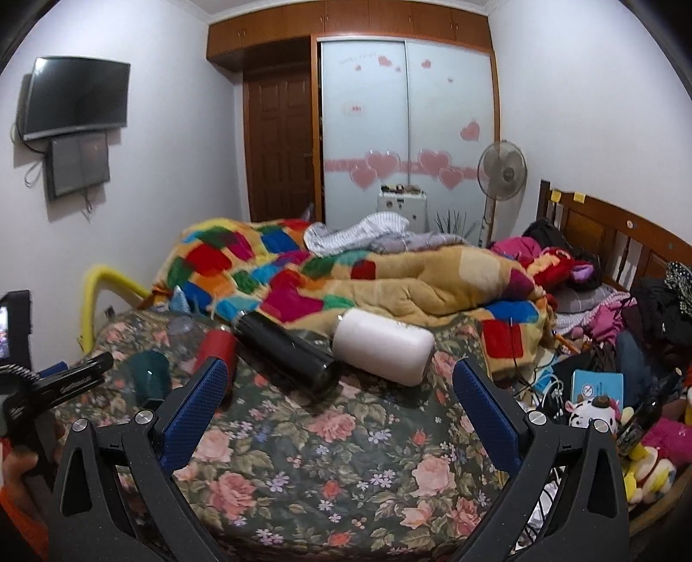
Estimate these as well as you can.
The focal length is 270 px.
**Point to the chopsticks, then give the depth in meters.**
The camera can't see the chopsticks from here.

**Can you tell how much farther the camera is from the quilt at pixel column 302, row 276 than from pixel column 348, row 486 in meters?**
0.61 meters

